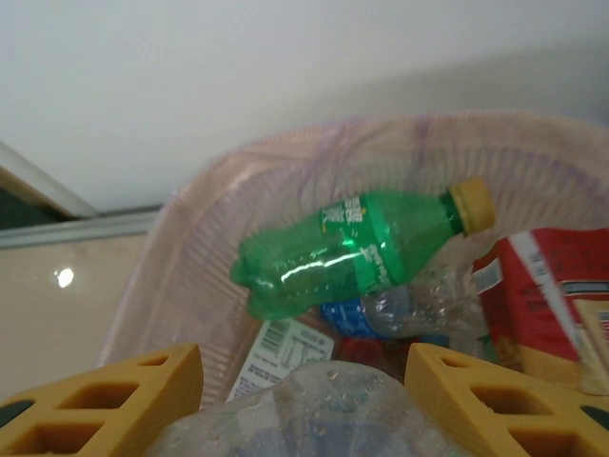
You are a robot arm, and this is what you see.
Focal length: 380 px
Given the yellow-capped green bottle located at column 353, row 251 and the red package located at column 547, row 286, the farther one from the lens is the yellow-capped green bottle.
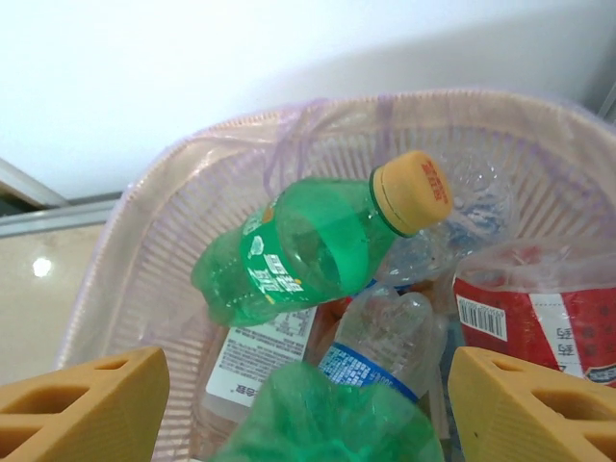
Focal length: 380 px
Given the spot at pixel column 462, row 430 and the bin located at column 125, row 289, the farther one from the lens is the bin located at column 125, row 289.
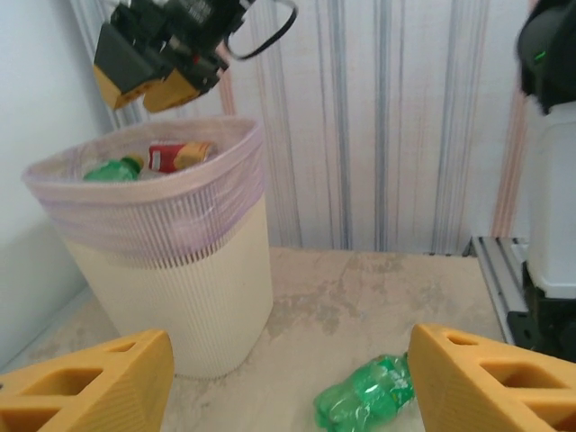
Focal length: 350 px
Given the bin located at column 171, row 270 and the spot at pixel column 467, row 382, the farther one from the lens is the bin located at column 171, row 270.
